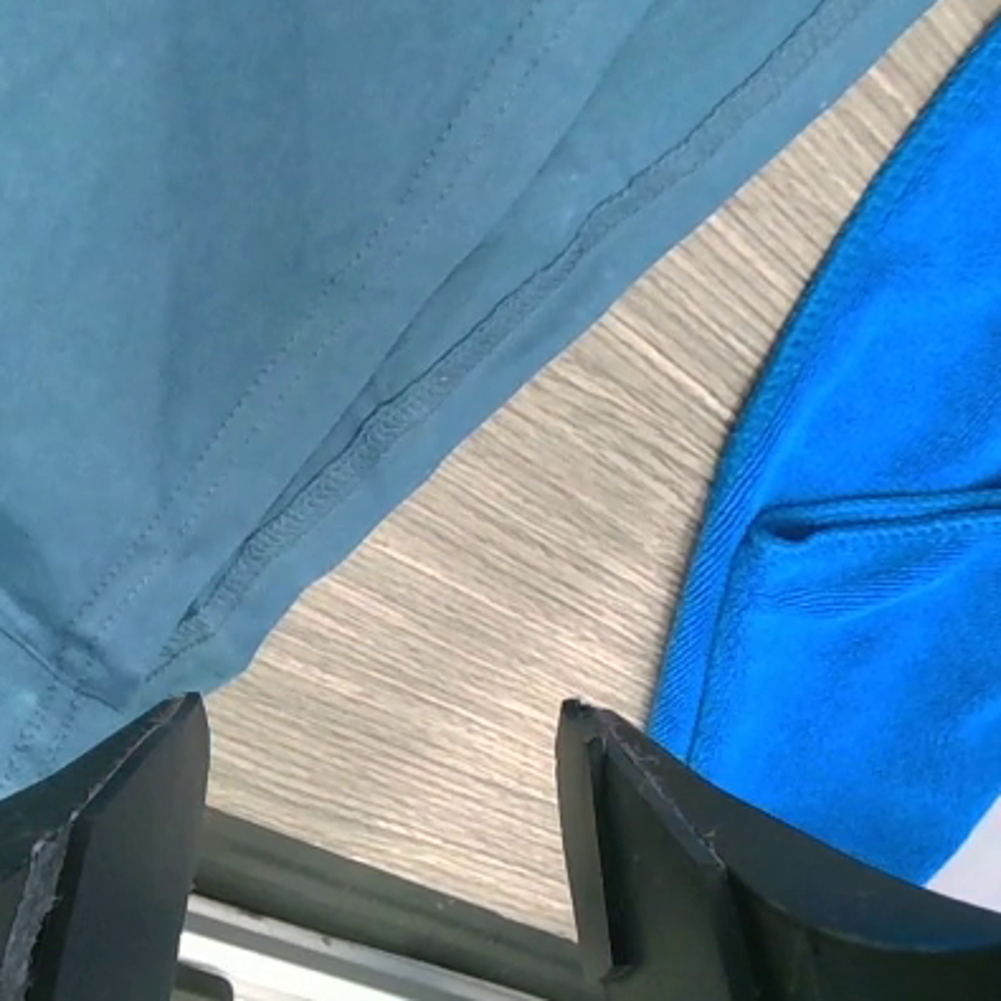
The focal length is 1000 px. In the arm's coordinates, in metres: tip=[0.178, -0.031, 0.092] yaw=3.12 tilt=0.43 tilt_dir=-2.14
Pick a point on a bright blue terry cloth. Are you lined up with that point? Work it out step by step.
Bright blue terry cloth: at (959, 429)
Where the gripper would land: (308, 518)
Error right in the image ≈ 0.157 m
Error up in the image ≈ 0.010 m
Image right, in the arm's axes = (cos(yaw), sin(yaw)) = (cos(3.12), sin(3.12)) = (-1.000, 0.022)
Image up, in the arm's axes = (-sin(yaw), cos(yaw)) = (-0.022, -1.000)
Move = error right * image right + error up * image up = 0.157 * (-1.000, 0.022) + 0.010 * (-0.022, -1.000) = (-0.157, -0.007) m
New position = tip + move = (0.178, -0.031) + (-0.157, -0.007) = (0.021, -0.038) m
Length of the move = sqrt((-0.157)^2 + (-0.007)^2) = 0.157 m
Lined up (within 0.02 m)? 0.157 >= 0.02, so no
